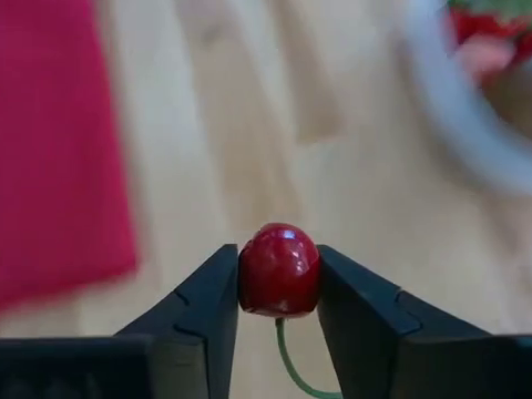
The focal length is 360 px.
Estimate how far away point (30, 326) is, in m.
0.186
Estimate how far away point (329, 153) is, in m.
0.214
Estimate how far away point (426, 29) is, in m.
0.197
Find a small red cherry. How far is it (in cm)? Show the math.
Pixel: (279, 258)
Endpoints: (279, 223), (279, 316)
Apparent size = 316 − 223 = 93 px
Actual size ≈ 2.4 cm
Distance from the camera = focal length × actual size ÷ apparent size = 360 × 2.4 ÷ 93 = 9.3 cm
